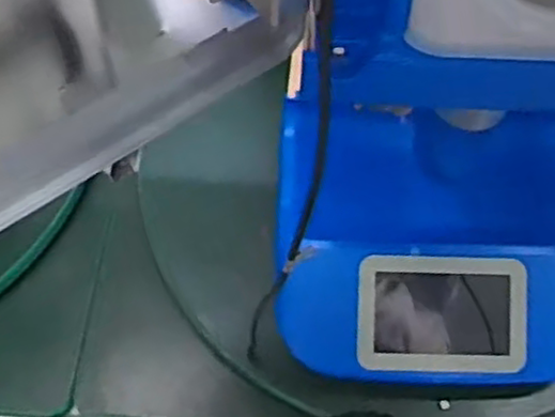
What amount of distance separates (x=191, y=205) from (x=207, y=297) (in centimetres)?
13.8

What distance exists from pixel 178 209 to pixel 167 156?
0.251ft

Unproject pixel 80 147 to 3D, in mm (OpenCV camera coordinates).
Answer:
(-140, -44, 545)

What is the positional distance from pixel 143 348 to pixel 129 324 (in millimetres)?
34

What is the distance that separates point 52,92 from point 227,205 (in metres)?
0.28

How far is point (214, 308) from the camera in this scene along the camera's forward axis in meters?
0.92

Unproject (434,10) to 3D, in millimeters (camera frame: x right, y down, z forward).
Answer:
(97, -123, 458)

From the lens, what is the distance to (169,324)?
0.96 meters

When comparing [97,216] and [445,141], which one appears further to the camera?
[97,216]

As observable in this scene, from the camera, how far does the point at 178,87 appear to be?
0.55m

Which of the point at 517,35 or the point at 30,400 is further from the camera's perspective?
the point at 30,400

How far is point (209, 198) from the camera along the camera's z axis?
3.310 ft

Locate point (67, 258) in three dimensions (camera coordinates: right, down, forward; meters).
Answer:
(-0.283, 0.066, 1.041)

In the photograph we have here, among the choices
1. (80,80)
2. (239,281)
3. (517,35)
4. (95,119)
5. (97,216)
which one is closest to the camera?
(517,35)

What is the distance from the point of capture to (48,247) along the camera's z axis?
1040mm

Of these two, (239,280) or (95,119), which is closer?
(95,119)

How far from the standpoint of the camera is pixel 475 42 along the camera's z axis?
0.47 m

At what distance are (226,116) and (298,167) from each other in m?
0.15

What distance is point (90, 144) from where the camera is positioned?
21.51 inches

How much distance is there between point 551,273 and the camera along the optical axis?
34.92 inches

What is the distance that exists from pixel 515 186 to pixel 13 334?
0.67 meters

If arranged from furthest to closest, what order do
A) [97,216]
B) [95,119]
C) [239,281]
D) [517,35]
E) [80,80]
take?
[97,216], [239,281], [80,80], [95,119], [517,35]

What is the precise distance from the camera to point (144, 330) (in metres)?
0.96
